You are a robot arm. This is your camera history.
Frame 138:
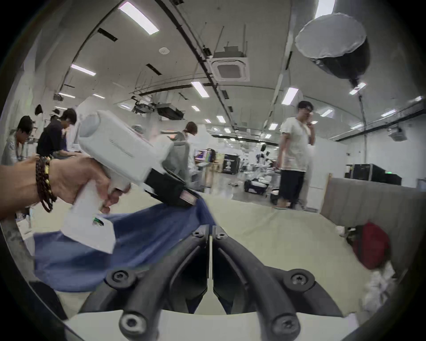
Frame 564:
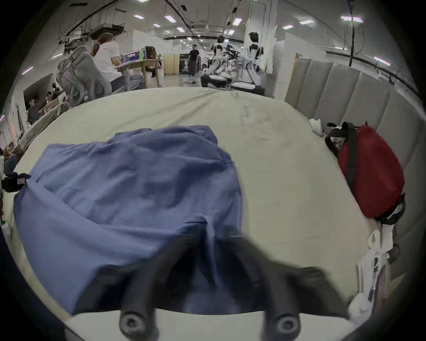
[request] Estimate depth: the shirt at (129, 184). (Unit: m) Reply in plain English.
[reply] 0.14 m or so.
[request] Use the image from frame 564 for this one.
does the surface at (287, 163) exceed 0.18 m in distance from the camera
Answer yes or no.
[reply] Yes
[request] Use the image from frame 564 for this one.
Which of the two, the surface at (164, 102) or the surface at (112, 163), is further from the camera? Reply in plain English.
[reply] It would be the surface at (164, 102).
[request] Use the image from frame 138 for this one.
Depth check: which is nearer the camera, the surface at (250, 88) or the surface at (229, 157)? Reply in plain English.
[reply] Should be the surface at (250, 88).
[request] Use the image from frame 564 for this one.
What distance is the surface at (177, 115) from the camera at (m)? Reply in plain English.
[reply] Maybe 0.32 m.
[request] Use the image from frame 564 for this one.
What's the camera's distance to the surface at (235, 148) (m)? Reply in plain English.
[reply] It's about 0.24 m away.
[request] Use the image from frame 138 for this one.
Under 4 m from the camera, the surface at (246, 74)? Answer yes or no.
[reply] Yes
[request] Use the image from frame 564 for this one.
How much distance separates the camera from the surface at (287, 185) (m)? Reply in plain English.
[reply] Close to 0.18 m.
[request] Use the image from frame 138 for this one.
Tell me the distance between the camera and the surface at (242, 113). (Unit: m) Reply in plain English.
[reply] Approximately 7.94 m.
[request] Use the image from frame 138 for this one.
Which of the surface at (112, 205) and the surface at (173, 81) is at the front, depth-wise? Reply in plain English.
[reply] Pretty sure it's the surface at (112, 205).
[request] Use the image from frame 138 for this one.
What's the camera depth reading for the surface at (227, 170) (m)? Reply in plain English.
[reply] 7.90 m, roughly.
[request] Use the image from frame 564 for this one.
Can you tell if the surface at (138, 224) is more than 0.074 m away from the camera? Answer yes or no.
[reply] Yes
